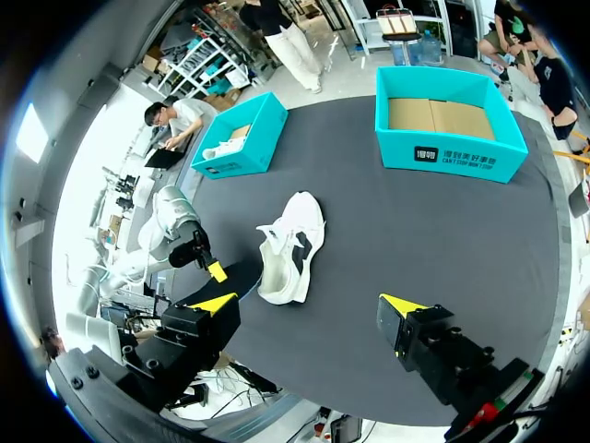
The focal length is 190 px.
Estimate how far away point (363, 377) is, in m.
0.341
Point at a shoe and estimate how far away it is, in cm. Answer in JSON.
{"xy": [293, 242], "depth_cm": 42.9}
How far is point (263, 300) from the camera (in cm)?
51.8
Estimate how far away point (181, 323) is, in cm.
6.7
